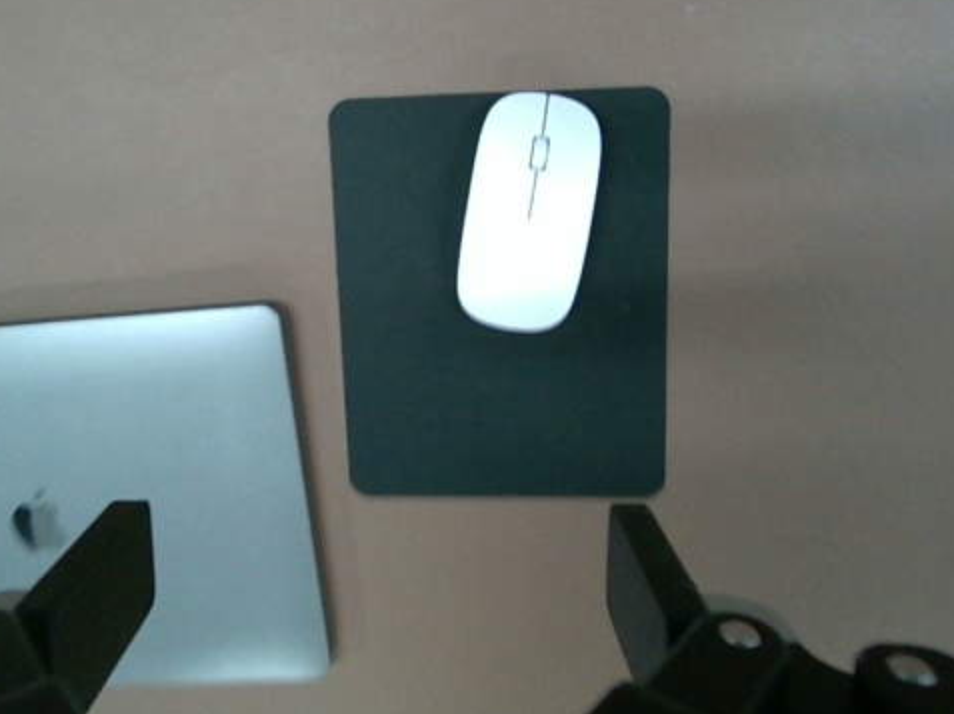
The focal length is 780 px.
Does the TCP fall short of the silver laptop seen at <25, 441> after 0.6 m along its heading?
Answer:
No
Sideways distance, fingertips to the silver laptop seen at <25, 441>?
Answer:
0.207 m left
